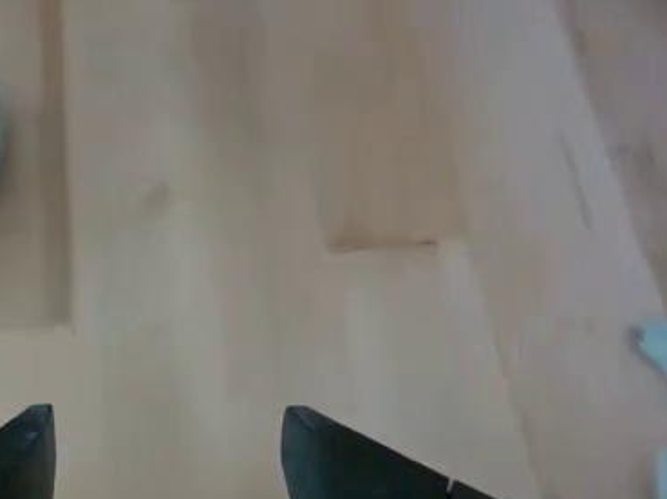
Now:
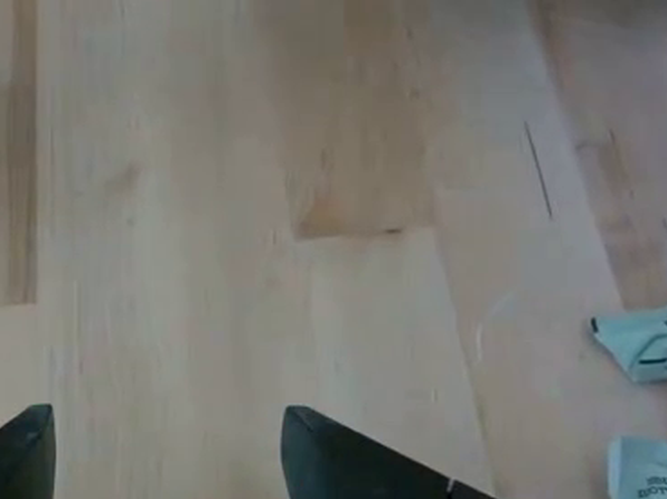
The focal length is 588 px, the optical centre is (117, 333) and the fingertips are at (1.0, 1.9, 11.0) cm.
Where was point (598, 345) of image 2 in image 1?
[641, 354]
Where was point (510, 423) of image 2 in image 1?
[554, 435]
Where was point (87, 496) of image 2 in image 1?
out of view
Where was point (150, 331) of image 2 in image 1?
[184, 348]
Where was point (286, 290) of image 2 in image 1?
[319, 304]
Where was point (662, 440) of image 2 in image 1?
out of view
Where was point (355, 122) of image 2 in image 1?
[385, 135]
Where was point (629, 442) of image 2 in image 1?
out of view
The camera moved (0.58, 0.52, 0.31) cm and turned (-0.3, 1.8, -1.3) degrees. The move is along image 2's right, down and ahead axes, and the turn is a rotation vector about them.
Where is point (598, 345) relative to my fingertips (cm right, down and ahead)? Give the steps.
Same point in image 1: (641, 354)
Lens distortion: small
With the camera's turn undone = (641, 354) rotated by (0.3, -1.8, 1.3) degrees = (608, 362)
Shift in y = 362 - 345 = 17 px
Pixels from centre = 362 - 333 = 29 px
Depth = (focal length × move down - pixels from centre × move ahead) / shift = (588 × 0.52 - 29 × 0.31) / 17 = (305.76 - 8.99) / 17 = 296.77 / 17 = 17.5 cm
Right of the camera ≈ 14.5 cm
Down from the camera ≈ 0.4 cm
From the fingertips = (right, down, depth) - fingertips = (14.5, 0.4, 17.5) - (1.0, 1.9, 11.0) = (13.5, -1.5, 6.5) cm
Between the fingers? no
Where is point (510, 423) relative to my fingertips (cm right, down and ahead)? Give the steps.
Same point in image 1: (554, 435)
Lens distortion: small
With the camera's turn undone = (554, 435) rotated by (0.3, -1.8, 1.3) degrees = (523, 439)
Shift in y = 439 - 423 = 16 px
Pixels from centre = 439 - 333 = 106 px
Depth = (focal length × move down - pixels from centre × move ahead) / shift = (588 × 0.52 - 106 × 0.31) / 16 = (305.76 - 32.86) / 16 = 272.9 / 16 = 17.1 cm
Right of the camera ≈ 11.6 cm
Down from the camera ≈ 2.7 cm
From the fingertips = (right, down, depth) - fingertips = (11.6, 2.7, 17.1) - (1.0, 1.9, 11.0) = (10.6, 0.8, 6.1) cm
Between the fingers? no
